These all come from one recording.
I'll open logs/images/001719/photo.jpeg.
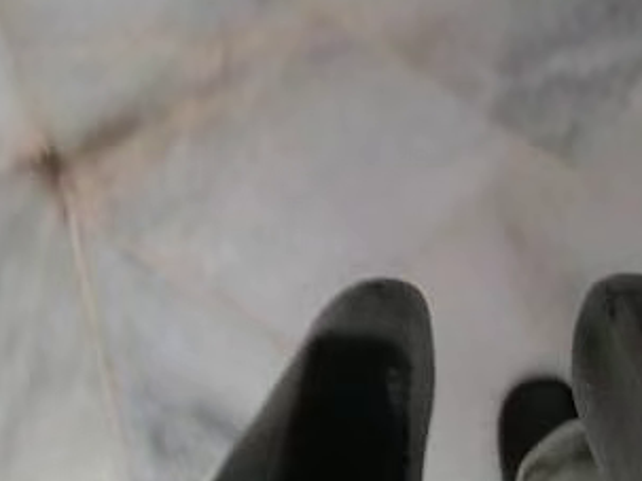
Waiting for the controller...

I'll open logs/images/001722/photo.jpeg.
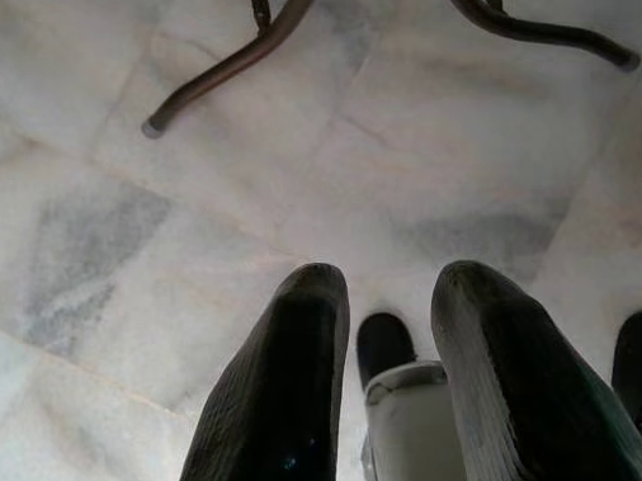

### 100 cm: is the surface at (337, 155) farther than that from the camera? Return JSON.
{"answer": false}

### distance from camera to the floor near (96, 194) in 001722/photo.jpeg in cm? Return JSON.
{"answer_cm": 71.9}

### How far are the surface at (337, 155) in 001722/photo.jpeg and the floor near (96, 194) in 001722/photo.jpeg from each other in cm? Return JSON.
{"answer_cm": 33.0}

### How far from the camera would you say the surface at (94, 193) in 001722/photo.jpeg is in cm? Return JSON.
{"answer_cm": 72.0}

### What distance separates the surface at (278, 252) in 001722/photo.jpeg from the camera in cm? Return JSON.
{"answer_cm": 68.1}

